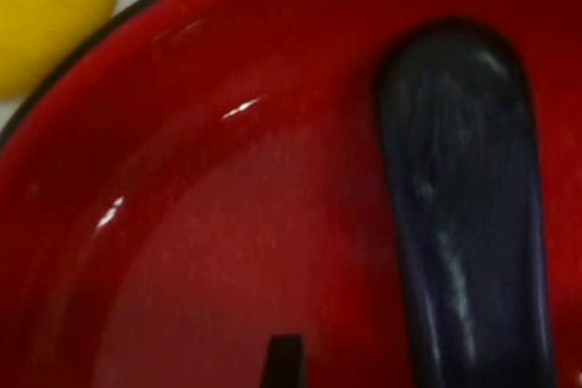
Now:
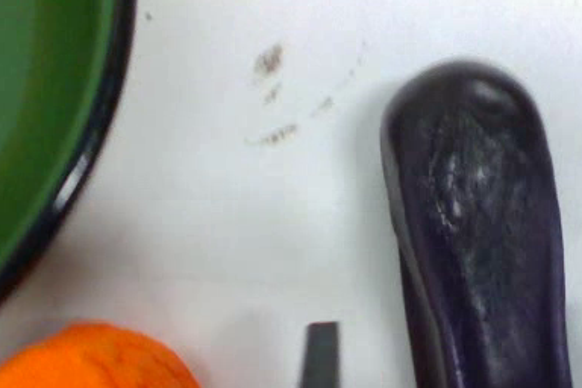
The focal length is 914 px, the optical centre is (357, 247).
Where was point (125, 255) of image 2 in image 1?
out of view
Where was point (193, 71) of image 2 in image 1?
out of view
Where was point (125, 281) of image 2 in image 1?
out of view
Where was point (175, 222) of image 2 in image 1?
out of view
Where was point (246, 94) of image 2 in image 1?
out of view
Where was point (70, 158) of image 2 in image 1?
out of view
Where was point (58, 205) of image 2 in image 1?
out of view
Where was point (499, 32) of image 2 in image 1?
out of view
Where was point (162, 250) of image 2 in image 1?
out of view
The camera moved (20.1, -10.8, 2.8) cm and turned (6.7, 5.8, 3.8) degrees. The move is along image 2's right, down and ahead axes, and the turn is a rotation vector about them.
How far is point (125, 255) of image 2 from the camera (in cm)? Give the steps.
Match in image 1: out of view, so can't triangulate
Depth by eye ≈ 23.5 cm
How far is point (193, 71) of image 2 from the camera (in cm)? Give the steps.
Match in image 1: out of view, so can't triangulate
Depth by eye ≈ 24.3 cm
